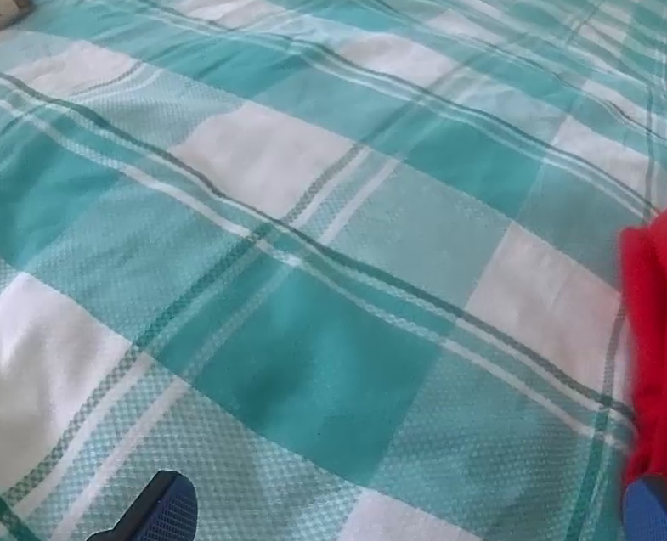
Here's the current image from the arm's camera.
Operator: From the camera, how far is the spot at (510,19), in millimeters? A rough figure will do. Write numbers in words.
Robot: six hundred ten millimetres
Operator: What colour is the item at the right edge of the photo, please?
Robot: Red
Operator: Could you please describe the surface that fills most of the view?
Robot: A teal-and-white checked cloth
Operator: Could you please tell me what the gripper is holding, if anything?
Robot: Nothing
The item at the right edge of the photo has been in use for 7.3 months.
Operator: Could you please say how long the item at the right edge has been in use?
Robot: 7.3 months
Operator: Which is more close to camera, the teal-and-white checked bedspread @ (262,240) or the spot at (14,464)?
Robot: the spot at (14,464)
